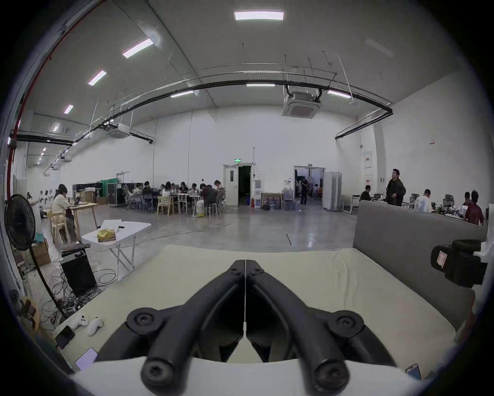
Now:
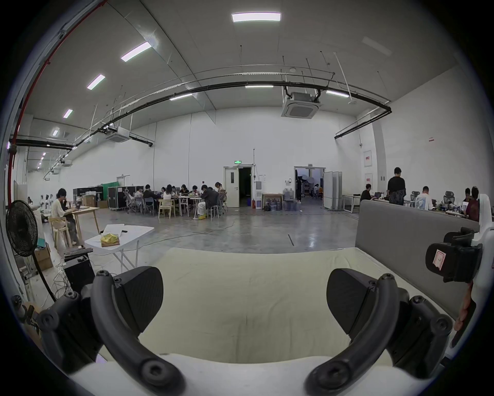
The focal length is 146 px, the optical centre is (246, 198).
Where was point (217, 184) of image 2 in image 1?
[216, 182]
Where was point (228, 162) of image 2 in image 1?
[227, 160]
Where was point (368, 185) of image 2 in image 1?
[368, 186]
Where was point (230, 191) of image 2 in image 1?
[229, 189]
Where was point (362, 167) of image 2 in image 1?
[362, 169]
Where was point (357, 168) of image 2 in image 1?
[357, 170]
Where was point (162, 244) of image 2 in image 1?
[160, 241]
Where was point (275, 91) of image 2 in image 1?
[276, 90]
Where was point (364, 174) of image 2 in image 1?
[364, 175]
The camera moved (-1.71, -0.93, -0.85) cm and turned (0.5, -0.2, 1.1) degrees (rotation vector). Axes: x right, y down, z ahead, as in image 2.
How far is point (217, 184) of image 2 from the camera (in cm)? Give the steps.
Match in image 1: (216, 182)
Lens distortion: small
Without the rotation = (216, 182) rotated by (-0.5, 0.2, -1.1) degrees = (216, 184)
Shift in x = 216 - 217 = -1 px, too small to triangulate
Depth by eye ≈ 596.8 cm
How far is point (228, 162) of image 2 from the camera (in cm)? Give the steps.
Match in image 1: (227, 160)
Lens distortion: small
Without the rotation = (227, 160) rotated by (-0.5, 0.2, -1.1) degrees = (227, 162)
Shift in x = 227 - 228 = -1 px, too small to triangulate
Depth by eye ≈ 728.4 cm
